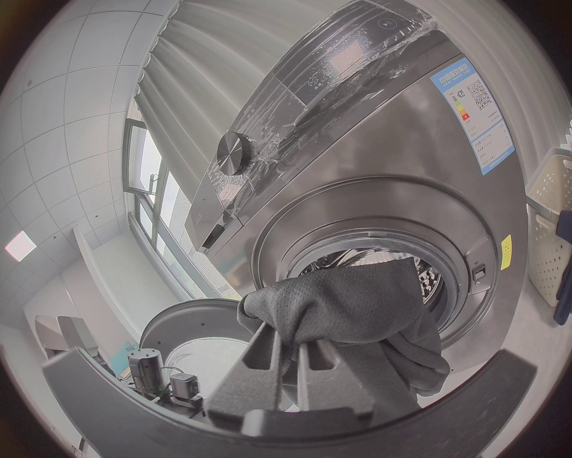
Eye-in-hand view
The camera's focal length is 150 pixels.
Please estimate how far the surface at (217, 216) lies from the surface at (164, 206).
243.9 centimetres
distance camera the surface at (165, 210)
196.8 centimetres
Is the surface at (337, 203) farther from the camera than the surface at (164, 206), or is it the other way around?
the surface at (164, 206)
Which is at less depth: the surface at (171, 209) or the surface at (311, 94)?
the surface at (311, 94)
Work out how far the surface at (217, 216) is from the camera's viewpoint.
26.0 centimetres
